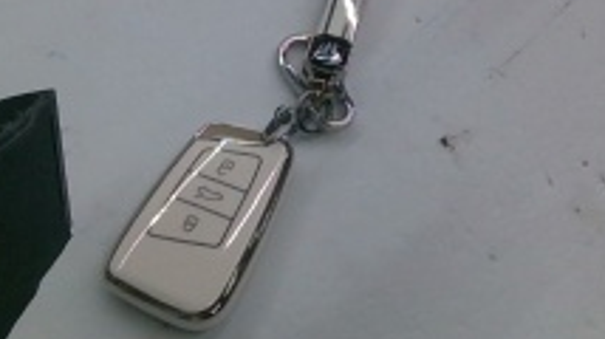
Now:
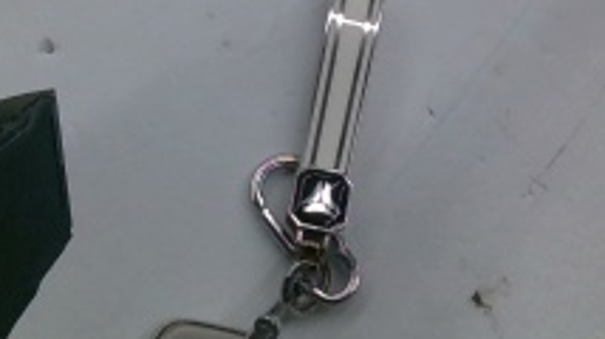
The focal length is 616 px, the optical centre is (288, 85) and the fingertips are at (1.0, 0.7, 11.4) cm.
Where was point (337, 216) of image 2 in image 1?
[340, 64]
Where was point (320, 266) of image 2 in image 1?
[326, 101]
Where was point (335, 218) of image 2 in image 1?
[338, 65]
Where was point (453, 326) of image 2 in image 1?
[425, 157]
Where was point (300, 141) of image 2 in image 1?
[316, 28]
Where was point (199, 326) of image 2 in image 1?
[231, 128]
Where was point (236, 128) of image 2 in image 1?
[268, 16]
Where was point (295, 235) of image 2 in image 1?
[308, 77]
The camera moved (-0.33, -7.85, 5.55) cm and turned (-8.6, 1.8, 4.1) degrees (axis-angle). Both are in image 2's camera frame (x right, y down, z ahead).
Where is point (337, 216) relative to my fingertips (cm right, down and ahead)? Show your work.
Same point in image 1: (340, 64)
Lens distortion: small
Corrected for the turn = (340, 64) rotated by (8.6, -1.8, -4.1) degrees = (316, -33)
Disparity in y = -33 - 216 = -249 px
Pixels from centre = -33 - 85 = -118 px
Depth = (focal length · move down - pixels from centre · move ahead) / disparity = (616 · (-7.85) - (-118) · 5.55) / (-249) = (-4835.6 - (-654.9)) / (-249) = -4180.7 / (-249) = 16.8 cm
Right of the camera = (x - centre x) · depth / focal length = (337 - 288) · 16.8 / 616 = 1.3 cm
Down from the camera = (y - centre y) · depth / focal length = (216 - 85) · 16.8 / 616 = 3.6 cm
From the fingertips = (right, down, depth) - fingertips = (1.3, 3.6, 16.8) - (1.0, 0.7, 11.4) = (0.3, 2.9, 5.4) cm
Would the fingertips close on that exact spot? no
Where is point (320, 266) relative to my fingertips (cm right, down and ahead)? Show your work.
Same point in image 1: (326, 101)
Lens distortion: small
Corrected for the turn = (326, 101) rotated by (8.6, -1.8, -4.1) degrees = (305, 6)
Disparity in y = 6 - 266 = -260 px
Pixels from centre = 6 - 85 = -79 px
Depth = (focal length · move down - pixels from centre · move ahead) / disparity = (616 · (-7.85) - (-79) · 5.55) / (-260) = (-4835.6 - (-438.45)) / (-260) = -4397.15 / (-260) = 16.9 cm
Right of the camera = (x - centre x) · depth / focal length = (320 - 288) · 16.9 / 616 = 0.9 cm
Down from the camera = (y - centre y) · depth / focal length = (266 - 85) · 16.9 / 616 = 5.0 cm
From the fingertips = (right, down, depth) - fingertips = (0.9, 5.0, 16.9) - (1.0, 0.7, 11.4) = (-0.1, 4.3, 5.5) cm
Would the fingertips close on that exact spot? no
